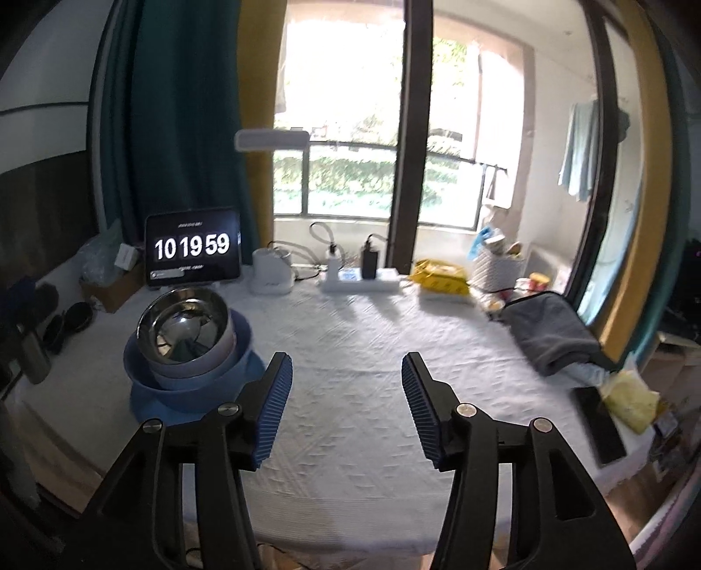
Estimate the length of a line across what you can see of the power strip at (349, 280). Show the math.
Actual span: about 19.0 cm
Endpoints: (317, 280), (400, 280)
Span in the image = 400 - 317 = 83 px
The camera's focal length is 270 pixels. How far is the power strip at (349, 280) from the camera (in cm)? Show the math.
Distance from the camera = focal length * actual span / span in the image = 270 * 19.0 / 83 = 61.8 cm
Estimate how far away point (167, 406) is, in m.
0.239
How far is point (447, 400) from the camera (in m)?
0.083
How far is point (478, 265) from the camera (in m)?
0.625
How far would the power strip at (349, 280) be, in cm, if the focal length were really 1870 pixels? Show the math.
Distance from the camera = focal length * actual span / span in the image = 1870 * 19.0 / 83 = 428.1 cm
